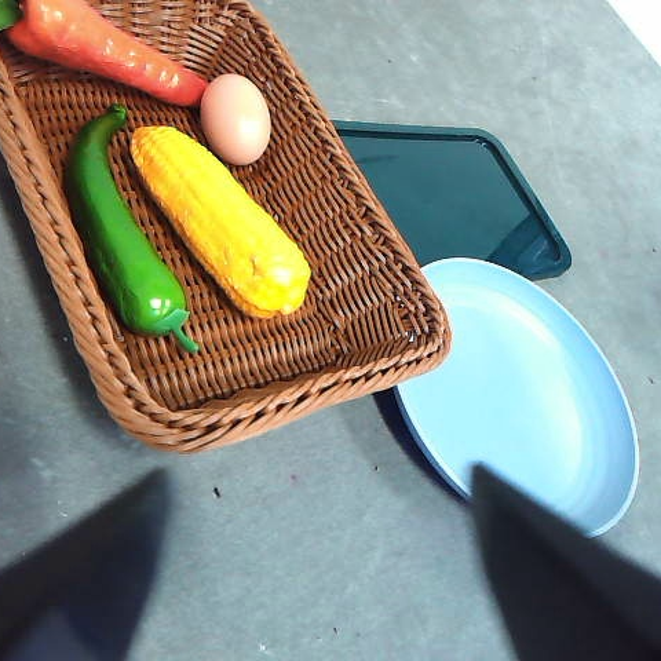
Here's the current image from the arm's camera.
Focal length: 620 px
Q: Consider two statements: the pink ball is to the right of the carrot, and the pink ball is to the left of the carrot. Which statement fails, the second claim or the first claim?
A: the second claim
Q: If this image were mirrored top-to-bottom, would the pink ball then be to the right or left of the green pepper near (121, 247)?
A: right
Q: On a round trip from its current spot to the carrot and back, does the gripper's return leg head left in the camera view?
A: no
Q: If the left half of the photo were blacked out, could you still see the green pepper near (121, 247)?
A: no
